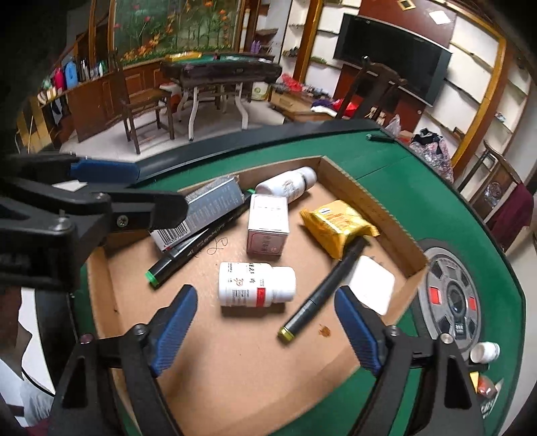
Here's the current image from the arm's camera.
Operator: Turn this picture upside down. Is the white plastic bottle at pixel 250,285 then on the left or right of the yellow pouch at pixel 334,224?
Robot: right
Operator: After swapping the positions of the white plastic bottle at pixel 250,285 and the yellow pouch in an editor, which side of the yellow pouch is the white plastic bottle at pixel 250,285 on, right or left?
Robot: right
